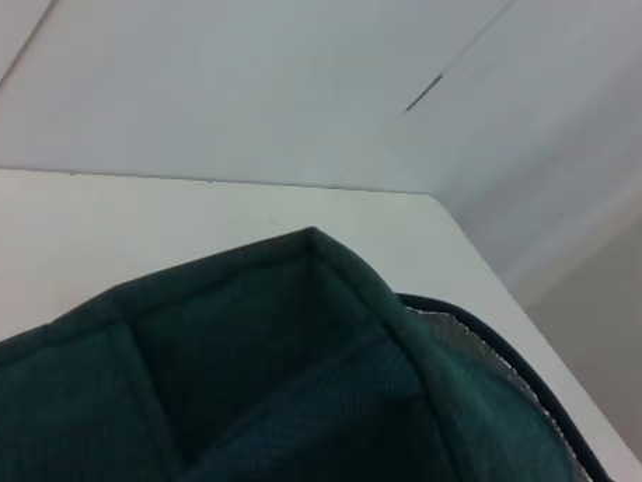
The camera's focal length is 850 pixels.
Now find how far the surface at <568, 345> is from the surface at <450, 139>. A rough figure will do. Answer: Approximately 103 centimetres.
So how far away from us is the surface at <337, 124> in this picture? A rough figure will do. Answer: Approximately 70 centimetres.
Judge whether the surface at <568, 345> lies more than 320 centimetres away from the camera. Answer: No.
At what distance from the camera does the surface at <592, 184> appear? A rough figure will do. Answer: Approximately 129 centimetres.
